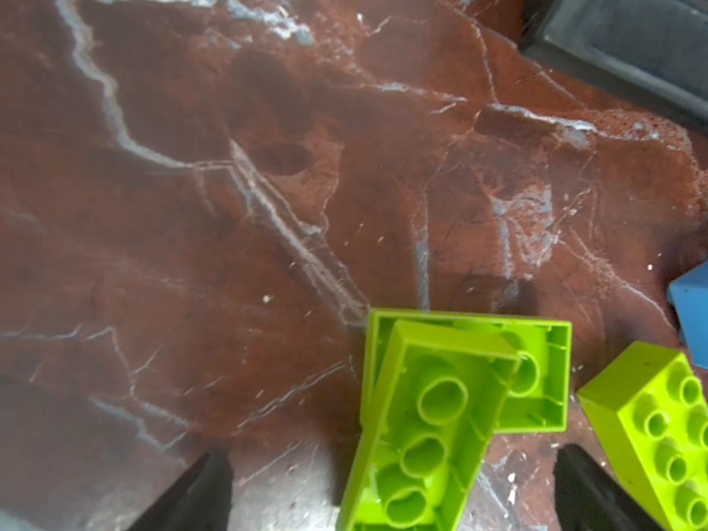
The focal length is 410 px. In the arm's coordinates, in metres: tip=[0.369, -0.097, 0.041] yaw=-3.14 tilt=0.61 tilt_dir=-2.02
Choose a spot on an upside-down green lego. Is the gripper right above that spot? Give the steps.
Upside-down green lego: at (413, 443)
Spot straight below the gripper: (382, 451)
Error right in the image ~ 0.007 m
Error up in the image ~ 0.002 m
Image right, in the arm's axes = (cos(yaw), sin(yaw)) = (cos(-3.14), sin(-3.14)) = (-1.000, -0.002)
Image up, in the arm's axes = (-sin(yaw), cos(yaw)) = (0.002, -1.000)
Move = error right * image right + error up * image up = 0.007 * (-1.000, -0.002) + 0.002 * (0.002, -1.000) = (-0.007, -0.002) m
Target = tip + move = (0.369, -0.097) + (-0.007, -0.002) = (0.362, -0.099) m
Distance to move = sqrt((-0.007)**2 + (-0.002)**2) = 0.007 m
Lined up (within 0.02 m)? 0.007 < 0.02, so yes
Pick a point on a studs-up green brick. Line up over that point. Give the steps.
Studs-up green brick: at (675, 456)
Spot straight below the gripper: (382, 451)
Error right in the image ~ 0.094 m
Error up in the image ~ -0.011 m
Image right, in the arm's axes = (cos(yaw), sin(yaw)) = (cos(-3.14), sin(-3.14)) = (-1.000, -0.002)
Image up, in the arm's axes = (-sin(yaw), cos(yaw)) = (0.002, -1.000)
Move = error right * image right + error up * image up = 0.094 * (-1.000, -0.002) + (-0.011) * (0.002, -1.000) = (-0.094, 0.011) m
Target = tip + move = (0.369, -0.097) + (-0.094, 0.011) = (0.275, -0.086) m
Distance to move = sqrt((-0.094)**2 + 0.011**2) = 0.095 m
Lined up before moving (within 0.02 m)? 0.095 >= 0.02, so no
